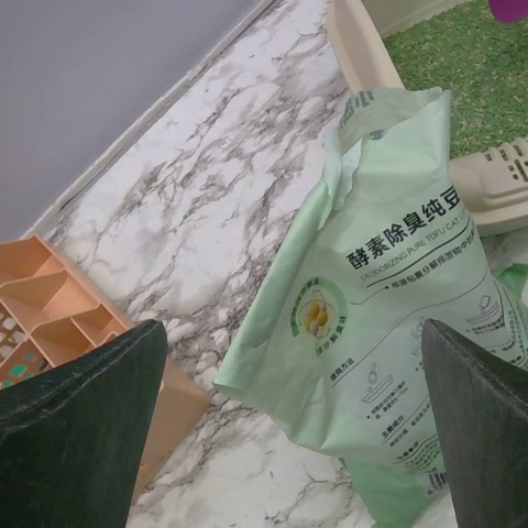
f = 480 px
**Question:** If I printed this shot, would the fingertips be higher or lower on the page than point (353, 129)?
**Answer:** lower

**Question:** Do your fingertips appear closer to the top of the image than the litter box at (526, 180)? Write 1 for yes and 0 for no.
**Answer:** 0

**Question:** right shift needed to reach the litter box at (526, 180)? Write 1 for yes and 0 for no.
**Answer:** 1

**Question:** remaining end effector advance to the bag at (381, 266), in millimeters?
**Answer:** 103

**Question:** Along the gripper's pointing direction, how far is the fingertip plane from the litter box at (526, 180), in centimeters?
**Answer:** 22.0

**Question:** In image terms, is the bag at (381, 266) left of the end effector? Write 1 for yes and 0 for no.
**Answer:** 0

